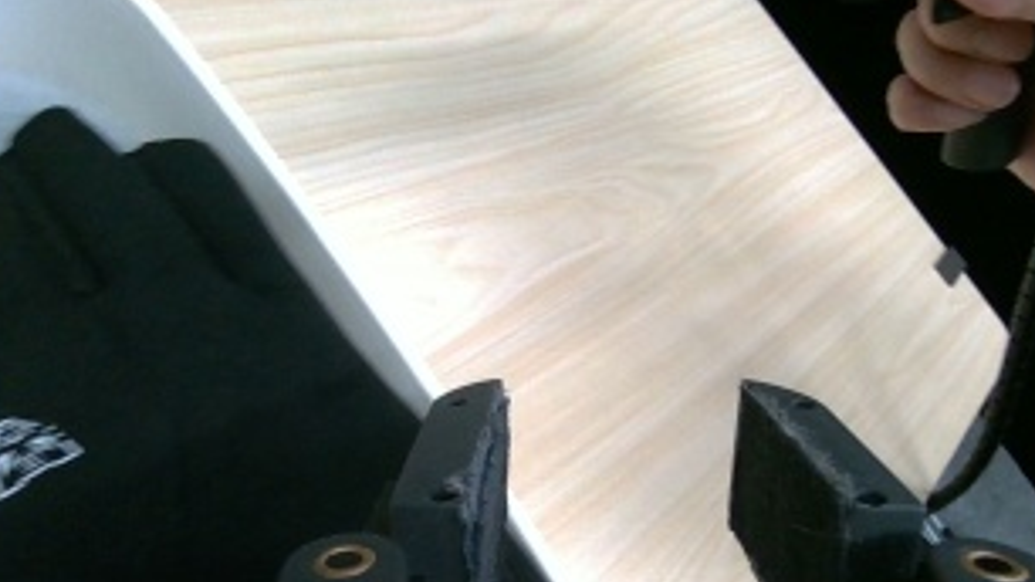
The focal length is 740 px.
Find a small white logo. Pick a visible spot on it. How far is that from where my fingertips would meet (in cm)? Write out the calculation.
Where the fingertips would meet: at (621, 444), depth: about 11.4 cm
Small white logo: at (25, 455), depth: about 13.0 cm
Ahead = object depth - fingertip depth = 13.0 - 11.4 = 1.6 cm
Right of the fingertips: about -10.5 cm
Down from the fingertips: about 0.3 cm
Total distance = sqrt(ahead^2 + right^2 + down^2) = sqrt(1.6^2 + (-10.5)^2 + 0.3^2) = 10.6 cm
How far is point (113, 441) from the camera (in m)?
0.136
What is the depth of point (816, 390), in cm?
42.1
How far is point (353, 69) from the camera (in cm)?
33.7
